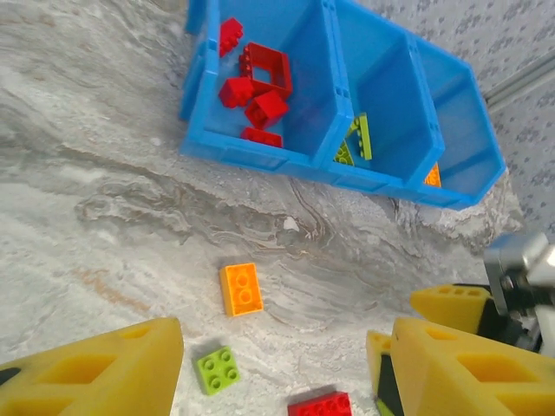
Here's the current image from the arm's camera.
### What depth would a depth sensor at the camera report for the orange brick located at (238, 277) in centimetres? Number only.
33.8

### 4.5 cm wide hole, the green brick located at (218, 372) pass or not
yes

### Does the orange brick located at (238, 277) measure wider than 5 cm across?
no

